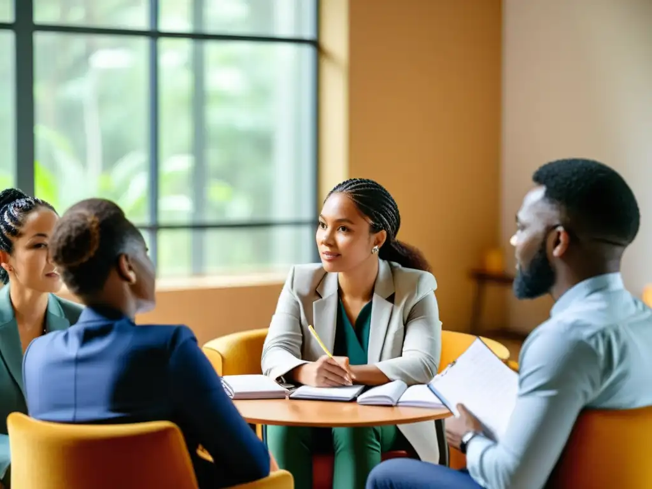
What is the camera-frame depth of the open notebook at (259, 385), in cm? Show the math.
Edges: (224, 390), (287, 388)
Actual size parallel to the image plane ≈ 19.7 cm
Size in pixels = √((287 - 224)² + (390 - 388)²) = 63 px
Focal length ≈ 870 px
Depth = focal length · actual size / size in pixels = 870 · 19.7 / 63 = 272.0 cm
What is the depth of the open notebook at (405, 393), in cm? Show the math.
Edges: (356, 399), (442, 403)
Actual size parallel to the image plane ≈ 25.7 cm
Size in pixels = √((442 - 356)² + (403 - 399)²) = 86 px
Depth = focal length · actual size / size in pixels = 870 · 25.7 / 86 = 260.0 cm
